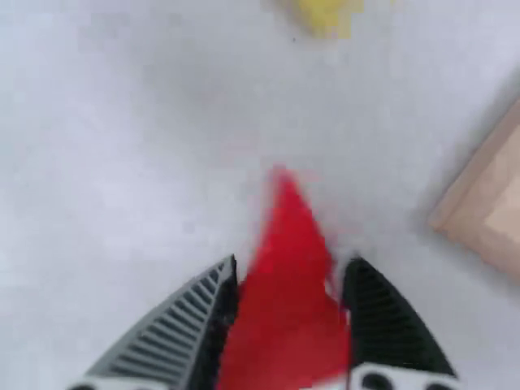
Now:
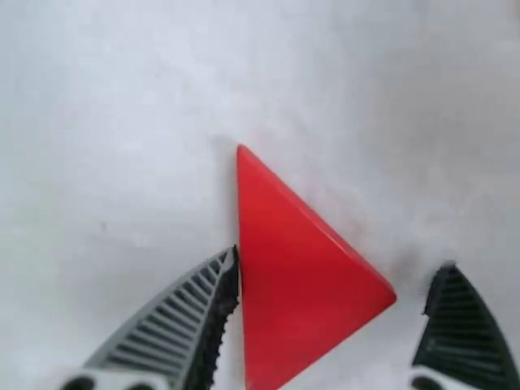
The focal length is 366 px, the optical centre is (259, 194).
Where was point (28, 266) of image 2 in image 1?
out of view
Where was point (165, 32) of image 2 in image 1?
out of view
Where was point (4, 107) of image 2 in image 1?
out of view
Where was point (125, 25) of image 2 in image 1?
out of view
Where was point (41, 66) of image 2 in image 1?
out of view
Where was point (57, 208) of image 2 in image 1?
out of view
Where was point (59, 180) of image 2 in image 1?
out of view
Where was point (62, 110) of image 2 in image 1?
out of view
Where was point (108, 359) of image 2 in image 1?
on the gripper
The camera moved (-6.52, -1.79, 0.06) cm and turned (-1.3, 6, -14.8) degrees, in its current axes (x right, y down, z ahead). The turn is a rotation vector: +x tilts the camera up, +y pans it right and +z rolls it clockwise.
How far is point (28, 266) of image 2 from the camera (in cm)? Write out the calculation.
Same point in image 1: out of view, so can't triangulate
Estimated depth: about 12.8 cm
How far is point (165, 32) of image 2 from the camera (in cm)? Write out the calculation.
Same point in image 1: out of view, so can't triangulate
Estimated depth: about 10.2 cm
